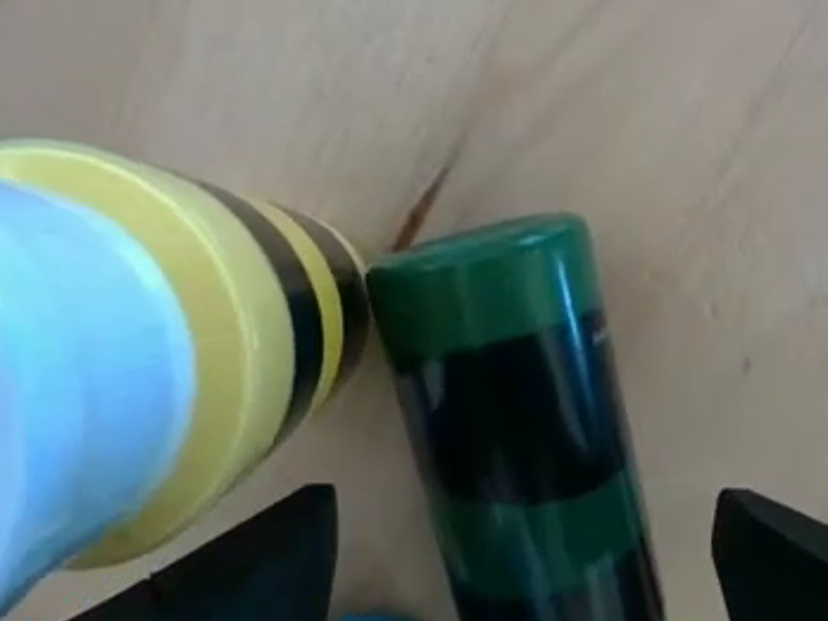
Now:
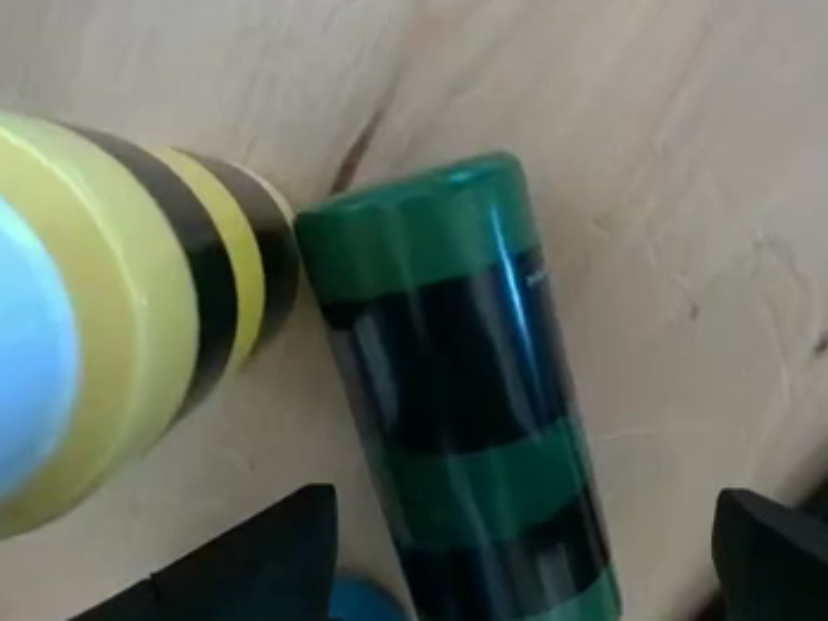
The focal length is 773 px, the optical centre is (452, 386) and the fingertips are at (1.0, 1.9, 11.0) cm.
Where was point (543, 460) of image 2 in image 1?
[600, 515]
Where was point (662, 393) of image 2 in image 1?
[716, 443]
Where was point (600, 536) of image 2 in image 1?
[656, 592]
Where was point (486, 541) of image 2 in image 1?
[542, 592]
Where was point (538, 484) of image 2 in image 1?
[594, 538]
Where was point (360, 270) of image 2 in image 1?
[430, 325]
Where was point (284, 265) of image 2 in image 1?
[357, 314]
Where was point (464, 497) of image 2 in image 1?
[523, 549]
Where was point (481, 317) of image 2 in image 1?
[546, 374]
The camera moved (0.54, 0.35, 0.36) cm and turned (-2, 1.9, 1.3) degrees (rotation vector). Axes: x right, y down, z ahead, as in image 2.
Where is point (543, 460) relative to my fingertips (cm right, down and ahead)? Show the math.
In image 1: (600, 515)
Lens distortion: small
Without the rotation = (600, 515) rotated by (2, -1.9, -1.3) degrees = (575, 484)
Parallax in x = 575 − 543 = 32 px
Pixels from centre = 575 − 452 = 123 px
Depth = (focal length × move right − pixels from centre × move ahead) ÷ parallax = (773 × 0.54 − 123 × 0.36) ÷ 32 = (417.42 − 44.28) ÷ 32 = 373.14 ÷ 32 = 11.7 cm
Right of the camera = (x − centre x) × depth ÷ focal length = (543 − 452) × 11.7 ÷ 773 = 1.4 cm
Down from the camera = (y − centre y) × depth ÷ focal length = (460 − 386) × 11.7 ÷ 773 = 1.1 cm
From the fingertips = (right, down, depth) − fingertips = (1.4, 1.1, 11.7) − (1.0, 1.9, 11.0) = (0.4, -0.8, 0.7) cm
Is that point where the fingertips would close? maybe
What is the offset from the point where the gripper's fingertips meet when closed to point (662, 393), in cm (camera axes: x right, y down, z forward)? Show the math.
In image 1: (716, 443)
Lens distortion: small
Without the rotation = (716, 443) rotated by (2, -1.9, -1.3) degrees = (688, 410)
Parallax in x = 688 − 662 = 26 px
Pixels from centre = 688 − 452 = 236 px
Depth = (focal length × move right − pixels from centre × move ahead) ÷ parallax = (773 × 0.54 − 236 × 0.36) ÷ 26 = (417.42 − 84.96) ÷ 26 = 332.46 ÷ 26 = 12.8 cm
Right of the camera = (x − centre x) × depth ÷ focal length = (662 − 452) × 12.8 ÷ 773 = 3.5 cm
Down from the camera = (y − centre y) × depth ÷ focal length = (393 − 386) × 12.8 ÷ 773 = 0.1 cm
From the fingertips = (right, down, depth) − fingertips = (3.5, 0.1, 12.8) − (1.0, 1.9, 11.0) = (2.5, -1.8, 1.8) cm
Is that point where the fingertips would close? no
